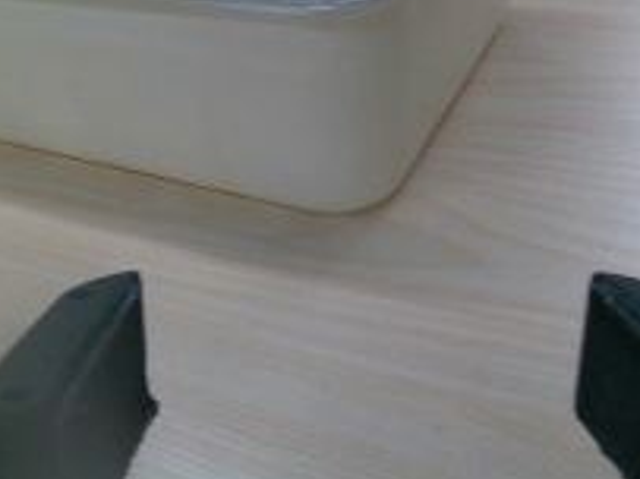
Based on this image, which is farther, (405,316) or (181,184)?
(181,184)

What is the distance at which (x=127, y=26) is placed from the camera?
21.2cm

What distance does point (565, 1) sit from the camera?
13.87 inches

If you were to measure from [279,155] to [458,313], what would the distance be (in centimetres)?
7.6

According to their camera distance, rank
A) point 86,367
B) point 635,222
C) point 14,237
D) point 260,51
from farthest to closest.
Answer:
point 14,237 > point 635,222 > point 260,51 > point 86,367

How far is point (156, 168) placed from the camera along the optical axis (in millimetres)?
256

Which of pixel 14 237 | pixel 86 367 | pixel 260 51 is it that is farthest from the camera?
pixel 14 237

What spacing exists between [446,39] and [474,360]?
11.7 cm

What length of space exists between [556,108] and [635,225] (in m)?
0.074

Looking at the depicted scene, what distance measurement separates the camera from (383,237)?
9.05 inches

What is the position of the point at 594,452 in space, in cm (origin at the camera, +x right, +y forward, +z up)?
(6.6, 16.3, -5.1)

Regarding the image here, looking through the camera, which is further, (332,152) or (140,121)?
(140,121)

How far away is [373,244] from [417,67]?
0.058 m

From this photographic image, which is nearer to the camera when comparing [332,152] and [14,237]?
[332,152]

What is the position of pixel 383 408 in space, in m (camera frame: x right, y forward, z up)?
(0.016, 0.178, -0.044)

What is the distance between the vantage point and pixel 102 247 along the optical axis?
24.1 cm

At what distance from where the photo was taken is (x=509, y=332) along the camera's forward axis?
0.194 metres

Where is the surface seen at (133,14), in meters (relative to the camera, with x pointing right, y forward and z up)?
(-0.056, 0.207, 0.068)

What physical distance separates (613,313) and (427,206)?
6.04 inches

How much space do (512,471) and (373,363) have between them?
47mm

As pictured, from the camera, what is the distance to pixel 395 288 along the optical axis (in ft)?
0.694

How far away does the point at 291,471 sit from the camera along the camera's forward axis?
0.167 meters

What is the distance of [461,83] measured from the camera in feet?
0.924
